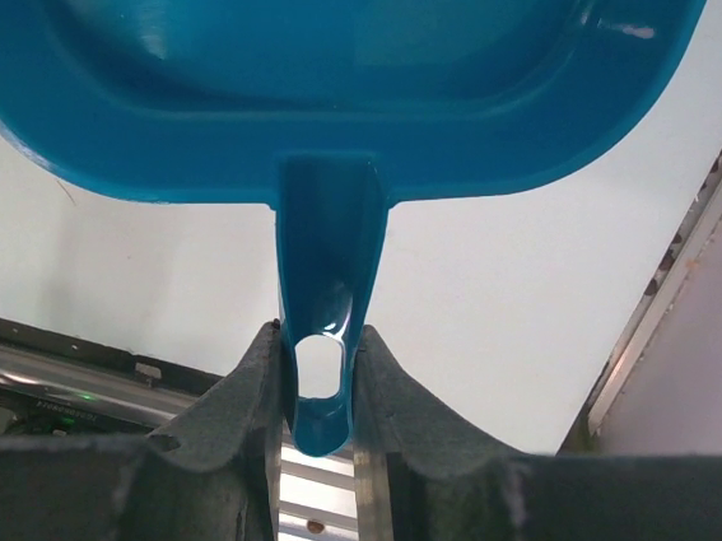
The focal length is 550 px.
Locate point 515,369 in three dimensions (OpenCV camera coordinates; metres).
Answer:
(0.079, 0.051, 0.289)

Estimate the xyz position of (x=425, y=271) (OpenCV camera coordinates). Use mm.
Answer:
(31, 1, 268)

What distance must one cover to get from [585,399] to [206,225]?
215mm

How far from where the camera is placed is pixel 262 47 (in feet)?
0.340

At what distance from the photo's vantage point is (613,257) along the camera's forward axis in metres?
0.266

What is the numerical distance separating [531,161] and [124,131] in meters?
0.074

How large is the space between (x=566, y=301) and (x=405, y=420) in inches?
8.26

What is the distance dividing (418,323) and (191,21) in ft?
0.665

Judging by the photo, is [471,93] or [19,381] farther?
[19,381]

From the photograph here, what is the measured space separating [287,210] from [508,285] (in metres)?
0.190

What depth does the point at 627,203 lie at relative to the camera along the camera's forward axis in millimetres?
256

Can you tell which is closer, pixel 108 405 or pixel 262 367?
pixel 262 367

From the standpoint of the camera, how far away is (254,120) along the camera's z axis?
0.350 ft

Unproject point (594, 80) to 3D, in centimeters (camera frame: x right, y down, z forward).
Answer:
(4.4, -3.6, 10.6)

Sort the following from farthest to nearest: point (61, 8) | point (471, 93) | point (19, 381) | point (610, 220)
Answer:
point (19, 381) → point (610, 220) → point (471, 93) → point (61, 8)

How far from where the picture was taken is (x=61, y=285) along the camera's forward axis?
26.9cm

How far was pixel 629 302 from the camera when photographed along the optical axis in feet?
0.900

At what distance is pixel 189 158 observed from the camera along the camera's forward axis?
0.098 m

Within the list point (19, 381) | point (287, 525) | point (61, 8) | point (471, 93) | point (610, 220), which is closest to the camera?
point (61, 8)

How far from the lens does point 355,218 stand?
10.6 cm

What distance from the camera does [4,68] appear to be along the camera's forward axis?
81mm

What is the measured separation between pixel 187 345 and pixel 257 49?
20.9cm
